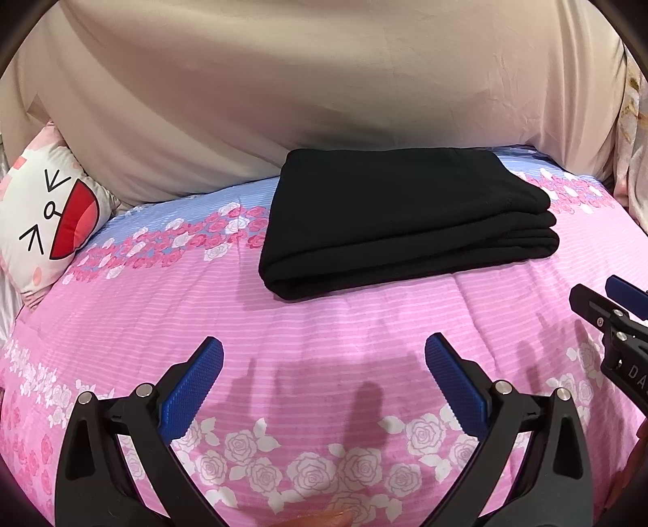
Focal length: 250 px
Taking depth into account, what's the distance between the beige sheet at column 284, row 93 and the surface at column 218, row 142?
142 mm
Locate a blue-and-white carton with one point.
I don't see the blue-and-white carton anywhere in the frame.
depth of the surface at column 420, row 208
179 mm
